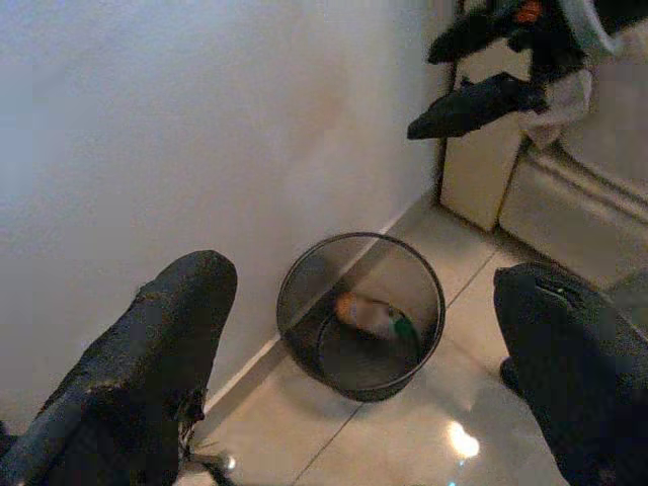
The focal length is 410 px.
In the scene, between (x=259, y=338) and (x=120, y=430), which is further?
(x=259, y=338)

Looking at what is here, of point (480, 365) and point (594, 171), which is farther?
point (480, 365)

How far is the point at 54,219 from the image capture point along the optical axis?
31.8 centimetres

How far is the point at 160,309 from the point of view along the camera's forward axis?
7.2 cm

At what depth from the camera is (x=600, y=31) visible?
219 mm

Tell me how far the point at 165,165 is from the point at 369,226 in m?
0.485

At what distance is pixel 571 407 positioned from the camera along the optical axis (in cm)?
7.2

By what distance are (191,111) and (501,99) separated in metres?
0.249

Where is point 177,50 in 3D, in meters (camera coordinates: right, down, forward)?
(-0.117, -0.149, 0.319)

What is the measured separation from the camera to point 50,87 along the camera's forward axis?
268 mm

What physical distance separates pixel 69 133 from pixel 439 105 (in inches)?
10.34

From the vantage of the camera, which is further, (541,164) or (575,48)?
(541,164)

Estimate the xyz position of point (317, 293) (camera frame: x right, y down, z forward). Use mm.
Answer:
(-20, 94, 772)

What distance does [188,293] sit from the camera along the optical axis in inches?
3.08

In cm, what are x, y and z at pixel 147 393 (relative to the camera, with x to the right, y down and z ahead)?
(-2.7, 2.3, 6.2)

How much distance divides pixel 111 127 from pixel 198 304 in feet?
0.949

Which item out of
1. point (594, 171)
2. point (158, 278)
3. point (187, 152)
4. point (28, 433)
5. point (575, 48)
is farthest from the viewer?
point (594, 171)

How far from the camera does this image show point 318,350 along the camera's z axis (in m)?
0.808

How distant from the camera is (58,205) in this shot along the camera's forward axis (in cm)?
31.5

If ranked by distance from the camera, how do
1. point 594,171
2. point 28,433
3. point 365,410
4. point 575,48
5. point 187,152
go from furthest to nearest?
point 365,410 → point 594,171 → point 187,152 → point 575,48 → point 28,433

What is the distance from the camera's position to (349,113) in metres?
0.531

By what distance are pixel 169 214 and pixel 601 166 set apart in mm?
628

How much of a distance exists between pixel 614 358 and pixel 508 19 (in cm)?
24.5
